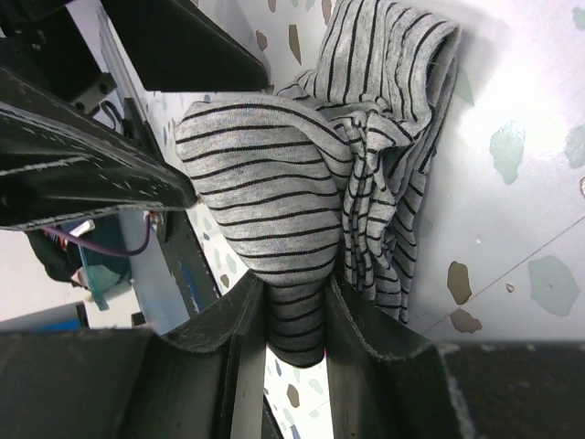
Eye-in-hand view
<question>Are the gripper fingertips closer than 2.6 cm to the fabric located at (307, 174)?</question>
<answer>Nope</answer>
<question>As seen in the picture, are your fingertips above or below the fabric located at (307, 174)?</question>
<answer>Below</answer>
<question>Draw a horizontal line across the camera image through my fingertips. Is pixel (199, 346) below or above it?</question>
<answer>Below</answer>
